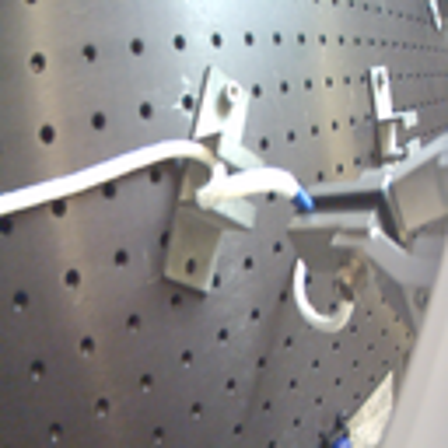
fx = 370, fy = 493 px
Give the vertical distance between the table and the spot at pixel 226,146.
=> 28 mm.
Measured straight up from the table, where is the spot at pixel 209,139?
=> 18 mm.
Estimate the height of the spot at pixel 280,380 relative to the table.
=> 0 mm.
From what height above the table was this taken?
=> 165 mm.
